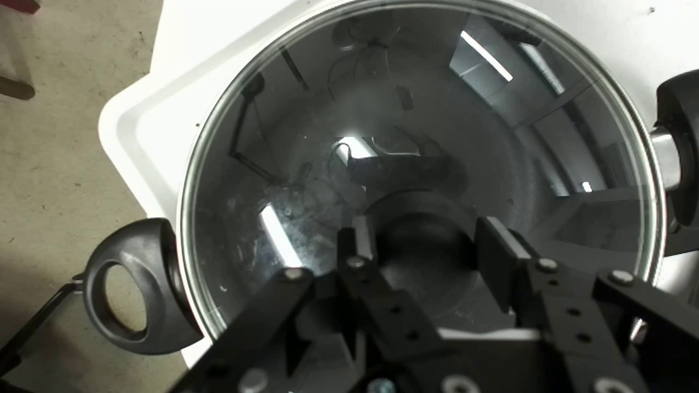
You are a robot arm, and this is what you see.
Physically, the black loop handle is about 0.087 meters in length.
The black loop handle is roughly 0.057 meters across.
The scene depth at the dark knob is 0.166 meters.
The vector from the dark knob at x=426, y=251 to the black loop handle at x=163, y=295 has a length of 0.177 meters.
